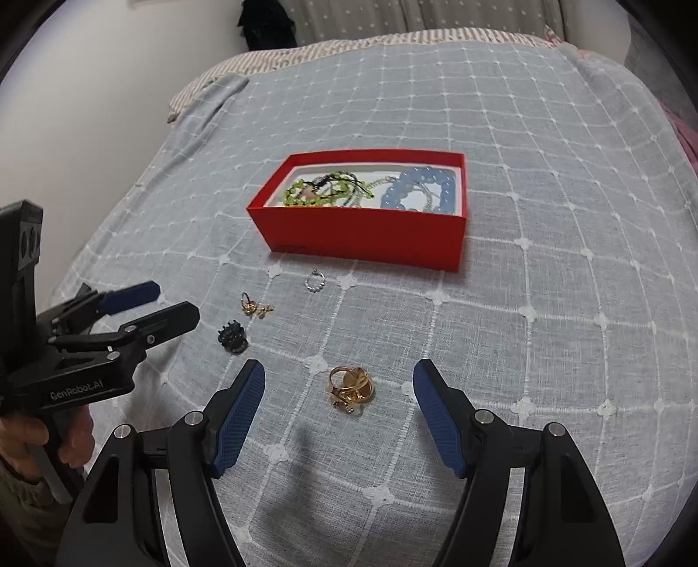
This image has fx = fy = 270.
Q1. the depth at pixel (516,276)? Answer in a sentence.
A1. Relative to the camera, pixel (516,276) sits at a depth of 0.177 m.

Q2. Say the depth of pixel (309,192). Answer in a sentence.
A2. The depth of pixel (309,192) is 0.230 m.

Q3. Who's closer to the camera, pixel (327,121) or pixel (298,435)? Answer in a sentence.
A3. In this photo, of pixel (327,121) and pixel (298,435), the one closer to the camera is pixel (298,435).

Q4. depth of pixel (268,222)
Answer in a sentence.
A4. From the viewpoint of this photo, pixel (268,222) is 0.223 m away.

Q5. distance from camera to pixel (174,122)? Answer in a sentence.
A5. The camera is separated from pixel (174,122) by 0.721 m.

